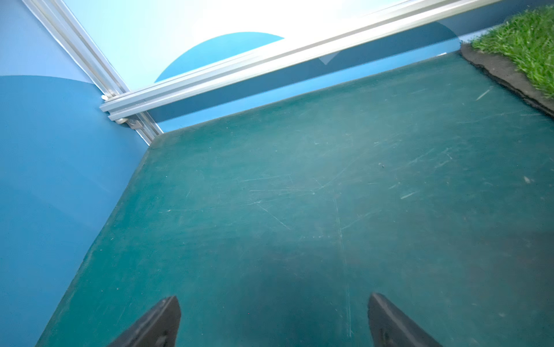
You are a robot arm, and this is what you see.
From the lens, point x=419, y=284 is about 0.151 m away.
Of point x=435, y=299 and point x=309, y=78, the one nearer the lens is point x=435, y=299.
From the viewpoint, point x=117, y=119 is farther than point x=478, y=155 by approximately 0.186 m.
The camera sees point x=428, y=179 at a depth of 0.197 m.
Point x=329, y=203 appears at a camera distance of 0.211 m.
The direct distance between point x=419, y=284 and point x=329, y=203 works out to 0.096 m.
